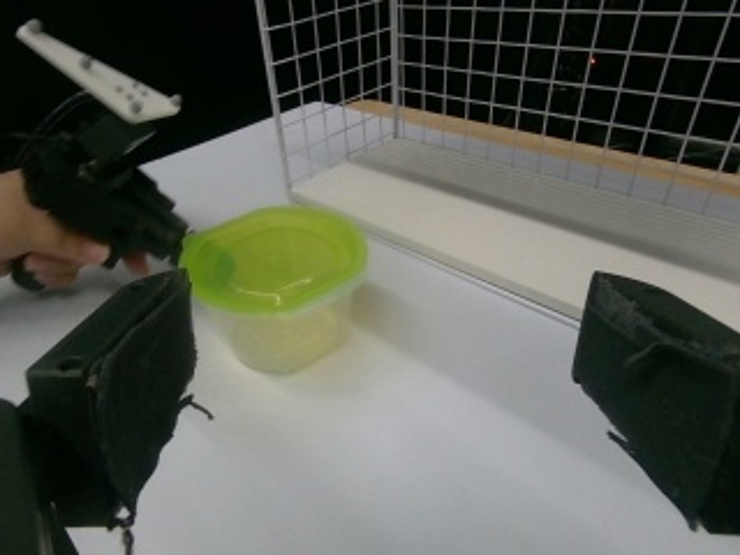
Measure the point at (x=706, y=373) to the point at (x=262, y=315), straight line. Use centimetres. Somewhere around 21.6 cm.
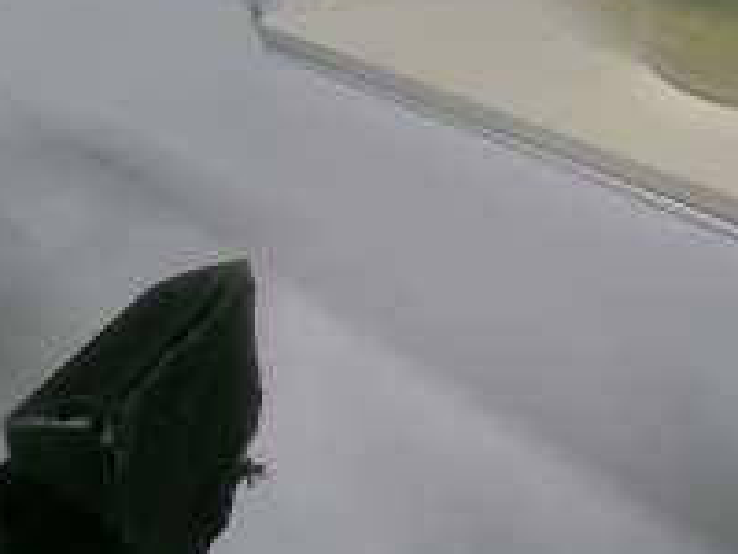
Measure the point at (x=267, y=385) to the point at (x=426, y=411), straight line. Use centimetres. Somewhere around 4.6 cm.
